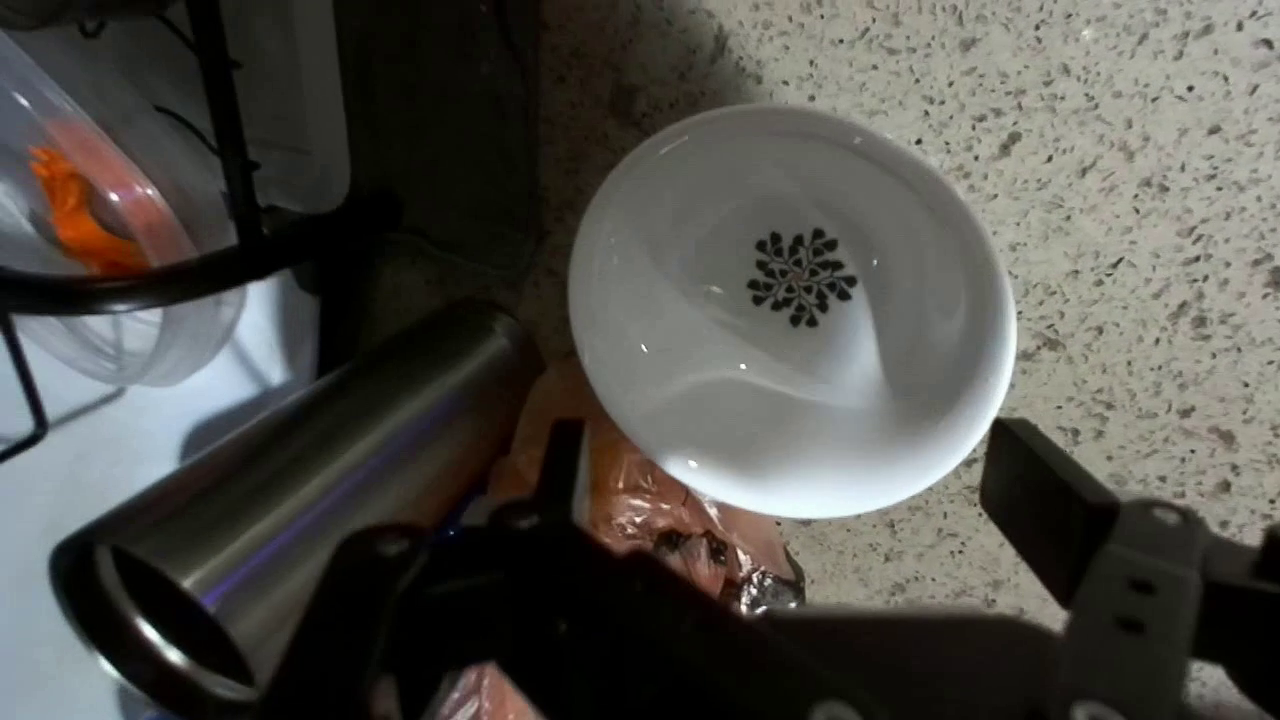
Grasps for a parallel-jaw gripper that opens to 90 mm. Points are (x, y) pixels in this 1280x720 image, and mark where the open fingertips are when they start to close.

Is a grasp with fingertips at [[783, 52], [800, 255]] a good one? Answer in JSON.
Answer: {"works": true}

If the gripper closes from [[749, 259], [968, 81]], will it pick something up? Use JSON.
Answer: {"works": true}

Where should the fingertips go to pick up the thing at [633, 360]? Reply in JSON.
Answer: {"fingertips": [[751, 203], [770, 42]]}

